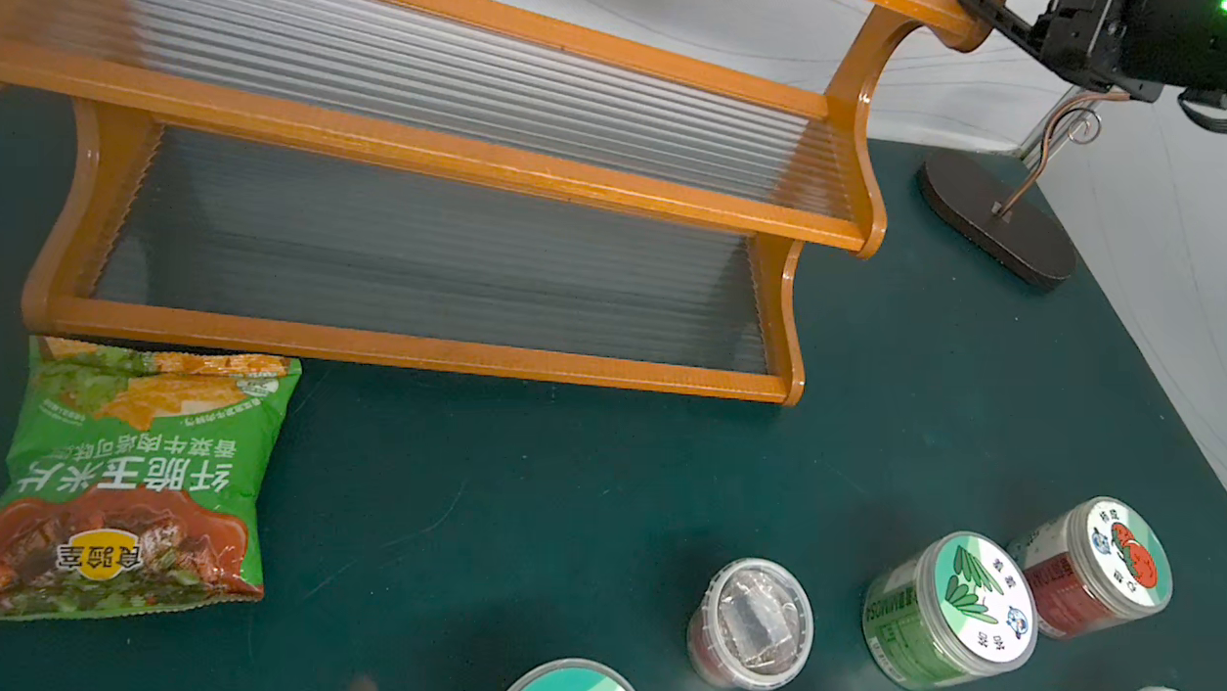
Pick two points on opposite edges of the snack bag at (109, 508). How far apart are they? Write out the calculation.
Actual size ≈ 14.0 cm
Endpoints: (101, 615), (123, 349)
Size in the image = √((123 − 101)² + (615 − 349)²) = 267 px
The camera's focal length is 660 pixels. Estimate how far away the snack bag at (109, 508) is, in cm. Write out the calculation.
Depth = focal length × actual size / size in the image = 660 × 14.0 / 267 = 34.6 cm
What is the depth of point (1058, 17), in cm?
29.2
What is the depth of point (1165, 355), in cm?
81.3
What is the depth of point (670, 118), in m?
0.436
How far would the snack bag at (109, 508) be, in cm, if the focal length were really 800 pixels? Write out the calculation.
Depth = focal length × actual size / size in the image = 800 × 14.0 / 267 = 41.9 cm
